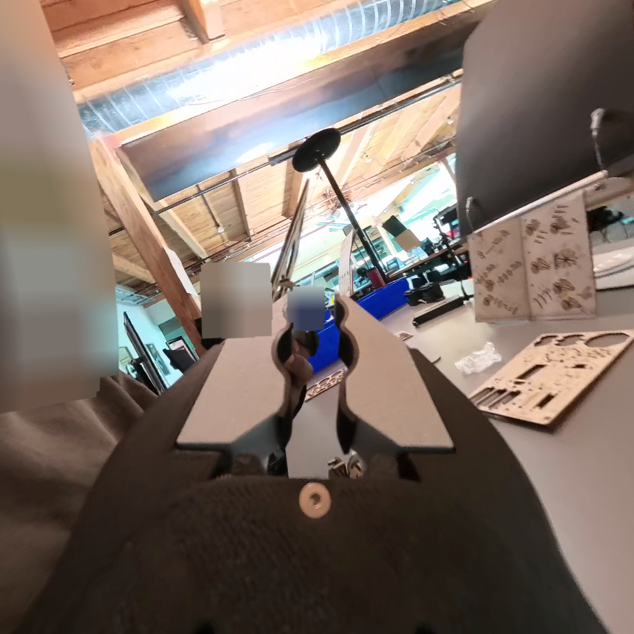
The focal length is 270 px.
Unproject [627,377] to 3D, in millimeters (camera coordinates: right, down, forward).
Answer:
(264, 51, 226)

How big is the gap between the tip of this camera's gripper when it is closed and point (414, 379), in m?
0.085

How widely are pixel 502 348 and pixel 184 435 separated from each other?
0.428 m

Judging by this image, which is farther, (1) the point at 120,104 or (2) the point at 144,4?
(2) the point at 144,4

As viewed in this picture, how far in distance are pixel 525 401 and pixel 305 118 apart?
303.6 cm

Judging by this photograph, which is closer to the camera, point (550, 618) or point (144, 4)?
point (550, 618)

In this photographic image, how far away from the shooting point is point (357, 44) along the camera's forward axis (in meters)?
2.483

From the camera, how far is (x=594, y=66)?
32.8 centimetres

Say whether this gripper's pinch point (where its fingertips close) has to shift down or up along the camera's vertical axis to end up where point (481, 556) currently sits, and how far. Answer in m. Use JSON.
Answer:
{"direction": "down", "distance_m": 0.053}

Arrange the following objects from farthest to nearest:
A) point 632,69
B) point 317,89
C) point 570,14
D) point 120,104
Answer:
1. point 317,89
2. point 120,104
3. point 570,14
4. point 632,69

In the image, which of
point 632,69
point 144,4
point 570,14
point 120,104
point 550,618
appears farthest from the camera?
point 144,4

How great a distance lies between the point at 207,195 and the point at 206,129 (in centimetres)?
233.6

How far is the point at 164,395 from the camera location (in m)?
0.075

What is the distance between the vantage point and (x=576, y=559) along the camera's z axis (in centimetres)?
14.0

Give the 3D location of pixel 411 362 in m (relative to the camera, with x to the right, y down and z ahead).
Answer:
(0.031, 0.015, 0.087)

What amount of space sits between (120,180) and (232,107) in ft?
3.886

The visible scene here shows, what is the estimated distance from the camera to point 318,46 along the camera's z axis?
2.031m

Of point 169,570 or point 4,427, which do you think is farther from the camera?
point 4,427

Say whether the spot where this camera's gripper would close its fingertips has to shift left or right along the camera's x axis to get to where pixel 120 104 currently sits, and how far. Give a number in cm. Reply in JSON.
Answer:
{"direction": "left", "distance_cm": 128.2}

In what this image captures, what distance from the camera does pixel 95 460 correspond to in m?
0.272

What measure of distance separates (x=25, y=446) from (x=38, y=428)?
2.8 centimetres

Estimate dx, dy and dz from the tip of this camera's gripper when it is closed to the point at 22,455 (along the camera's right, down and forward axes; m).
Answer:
(-0.247, 0.131, 0.070)

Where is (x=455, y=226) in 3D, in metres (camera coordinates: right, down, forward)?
(1.717, -1.125, 3.290)

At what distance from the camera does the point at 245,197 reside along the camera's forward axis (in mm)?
4644

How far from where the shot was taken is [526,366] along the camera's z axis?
30.6 cm

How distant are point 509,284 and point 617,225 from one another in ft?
8.573

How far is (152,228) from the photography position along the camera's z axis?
2094 mm
